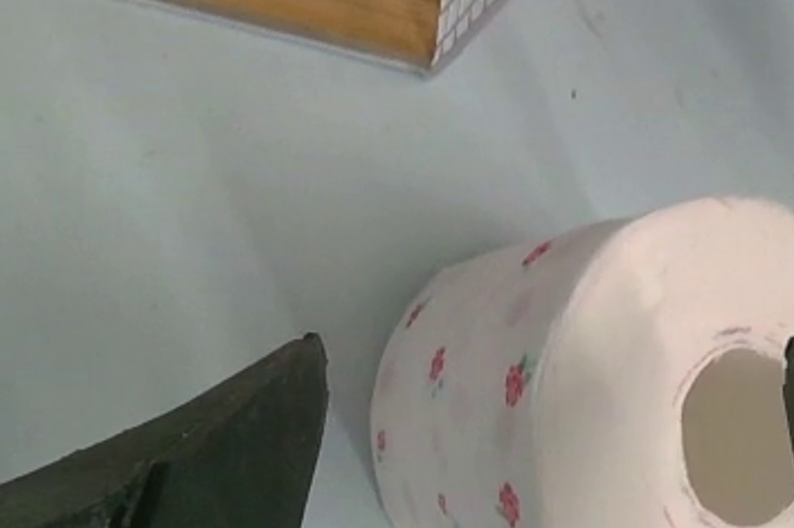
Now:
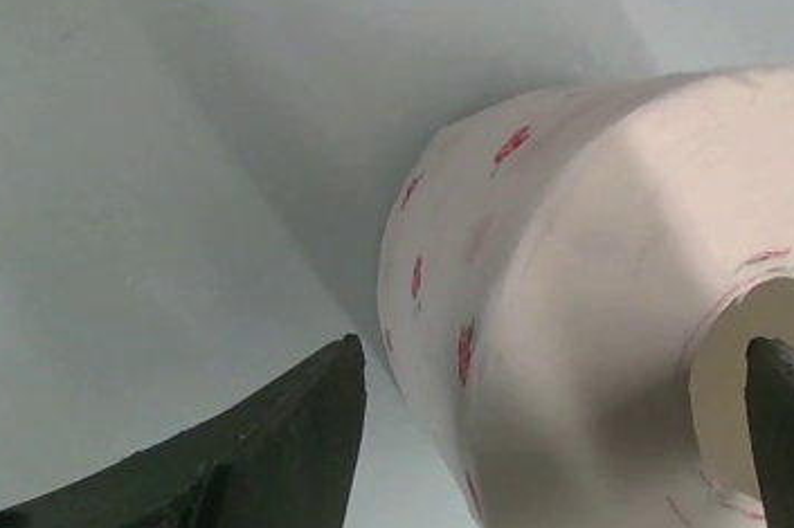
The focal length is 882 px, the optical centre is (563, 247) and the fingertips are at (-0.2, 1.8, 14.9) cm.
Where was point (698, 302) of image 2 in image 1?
[689, 356]
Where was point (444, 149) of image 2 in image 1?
[450, 279]
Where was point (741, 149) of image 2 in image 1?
[719, 250]
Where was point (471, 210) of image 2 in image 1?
[505, 295]
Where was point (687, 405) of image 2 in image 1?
[679, 436]
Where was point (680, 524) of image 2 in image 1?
out of view
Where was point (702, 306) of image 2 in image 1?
[691, 360]
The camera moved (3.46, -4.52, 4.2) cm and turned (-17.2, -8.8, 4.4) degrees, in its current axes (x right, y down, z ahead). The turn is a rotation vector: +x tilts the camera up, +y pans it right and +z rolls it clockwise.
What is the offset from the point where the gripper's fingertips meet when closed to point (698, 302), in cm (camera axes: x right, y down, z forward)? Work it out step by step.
Match in image 1: (689, 356)
Lens distortion: small
Without the rotation = (689, 356) rotated by (17.2, 8.8, -4.4) degrees = (832, 72)
Parallax in y = 72 - 302 = -230 px
Pixels from centre = 72 - 247 = -175 px
Depth = (focal length * move down - pixels from centre * move ahead) / parallax = (882 * (-4.52) - (-175) * 4.2) / (-230) = (-3986.64 - (-735)) / (-230) = -3251.64 / (-230) = 14.1 cm
Right of the camera = (x - centre x) * depth / focal length = (698 - 563) * 14.1 / 882 = 2.2 cm
Down from the camera = (y - centre y) * depth / focal length = (302 - 247) * 14.1 / 882 = 0.9 cm
Offset = (right, down, depth) - fingertips = (2.2, 0.9, 14.1) - (-0.2, 1.8, 14.9) = (2.4, -0.9, -0.8) cm
Would closing now pinch that exact spot? maybe
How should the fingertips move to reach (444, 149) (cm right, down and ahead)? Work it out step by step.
Match in image 1: (450, 279)
Lens distortion: small
Without the rotation = (450, 279) rotated by (17.2, 8.8, -4.4) degrees = (578, 13)
Parallax in y = 13 - 149 = -136 px
Pixels from centre = 13 - 247 = -234 px
Depth = (focal length * move down - pixels from centre * move ahead) / parallax = (882 * (-4.52) - (-234) * 4.2) / (-136) = (-3986.64 - (-982.8)) / (-136) = -3003.84 / (-136) = 22.1 cm
Right of the camera = (x - centre x) * depth / focal length = (444 - 563) * 22.1 / 882 = -3.0 cm
Down from the camera = (y - centre y) * depth / focal length = (149 - 247) * 22.1 / 882 = -2.5 cm
Offset = (right, down, depth) - fingertips = (-3.0, -2.5, 22.1) - (-0.2, 1.8, 14.9) = (-2.8, -4.3, 7.2) cm
Would closing now pinch that exact spot? no
